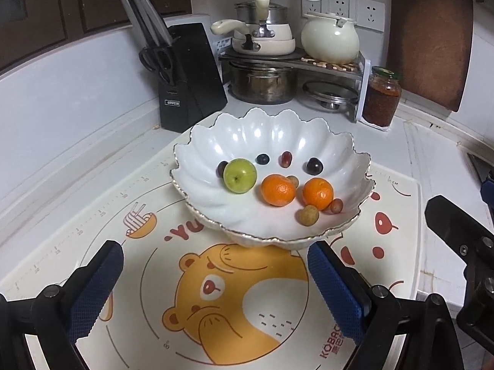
### If objects in the photo were listed from top to bottom, which of the black knife block near (198, 94) or the green apple would come earlier?
the black knife block

### Would a student be correct in claiming the camera is closer to the black knife block near (198, 94) than to the green apple?
no

### In the camera view, does sliding the black knife block near (198, 94) away from the sauce jar mean moving it left or right?
left

### Leave the leftmost of the two items and take the other. Which one gets taken, the green apple or the sauce jar?
the sauce jar

### In a top-to-bottom list of what's in the photo, would the black knife block near (198, 94) be placed after the green apple?
no

